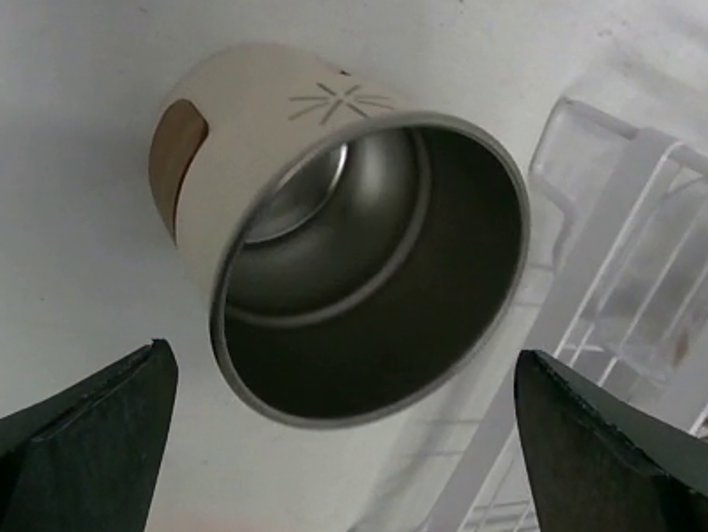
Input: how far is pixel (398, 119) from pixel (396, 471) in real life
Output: 232 millimeters
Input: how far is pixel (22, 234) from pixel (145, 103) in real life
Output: 50 millimeters
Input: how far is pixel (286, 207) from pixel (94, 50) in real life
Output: 72 millimeters
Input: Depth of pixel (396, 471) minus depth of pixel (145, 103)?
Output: By about 135 millimeters.
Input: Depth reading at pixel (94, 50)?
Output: Somewhere near 177 millimeters.
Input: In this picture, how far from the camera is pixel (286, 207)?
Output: Depth: 220 millimeters.
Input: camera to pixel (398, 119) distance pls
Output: 130 millimeters from the camera.
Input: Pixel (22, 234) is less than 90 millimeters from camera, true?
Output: No
